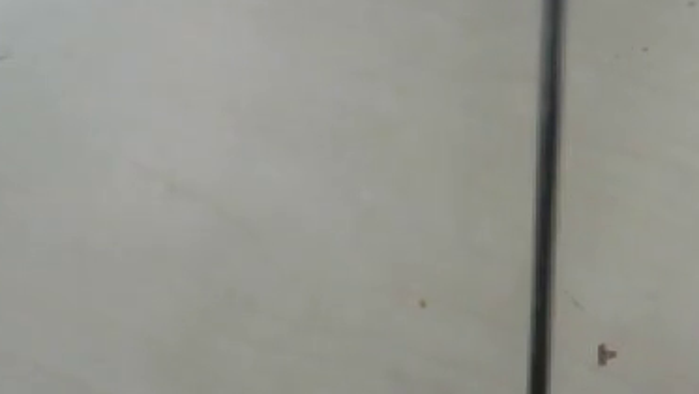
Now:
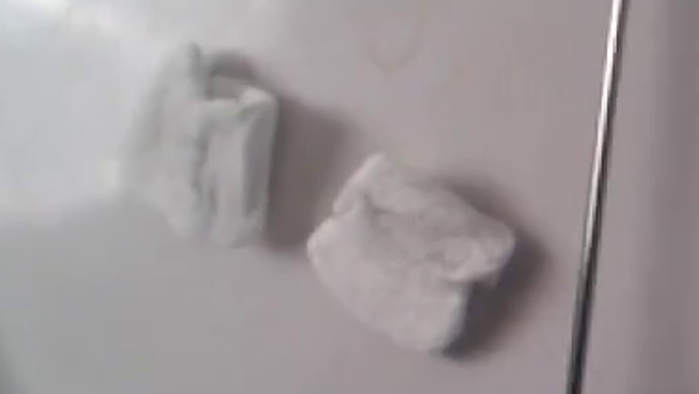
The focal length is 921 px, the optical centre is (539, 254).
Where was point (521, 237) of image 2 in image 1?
out of view
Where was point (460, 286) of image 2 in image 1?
out of view
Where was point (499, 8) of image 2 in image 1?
out of view
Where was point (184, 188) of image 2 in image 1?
out of view
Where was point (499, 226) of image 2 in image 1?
out of view
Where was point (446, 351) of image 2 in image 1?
out of view
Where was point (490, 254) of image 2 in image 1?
out of view
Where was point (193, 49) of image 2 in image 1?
out of view
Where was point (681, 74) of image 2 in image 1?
out of view
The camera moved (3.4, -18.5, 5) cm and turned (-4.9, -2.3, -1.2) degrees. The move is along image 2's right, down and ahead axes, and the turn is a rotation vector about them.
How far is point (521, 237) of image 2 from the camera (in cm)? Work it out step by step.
Same point in image 1: out of view, so can't triangulate
Depth by eye: about 14.2 cm
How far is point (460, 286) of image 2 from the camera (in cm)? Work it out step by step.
Same point in image 1: out of view, so can't triangulate
Depth by eye: about 13.8 cm
